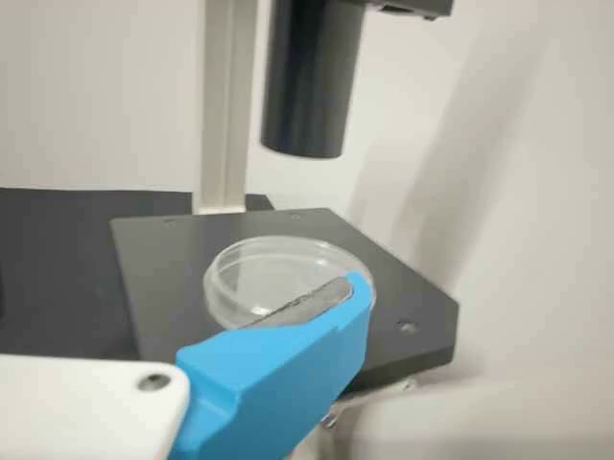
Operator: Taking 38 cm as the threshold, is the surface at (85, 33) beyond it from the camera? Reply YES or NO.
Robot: YES.
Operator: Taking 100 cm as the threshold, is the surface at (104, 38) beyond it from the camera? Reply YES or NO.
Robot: NO.
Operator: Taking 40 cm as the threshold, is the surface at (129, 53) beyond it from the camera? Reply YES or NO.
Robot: YES.
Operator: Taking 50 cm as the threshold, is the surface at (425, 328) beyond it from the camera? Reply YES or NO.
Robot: NO.
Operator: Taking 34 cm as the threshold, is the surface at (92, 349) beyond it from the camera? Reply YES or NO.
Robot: YES.
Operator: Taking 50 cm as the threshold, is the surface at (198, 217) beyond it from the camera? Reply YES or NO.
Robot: NO.
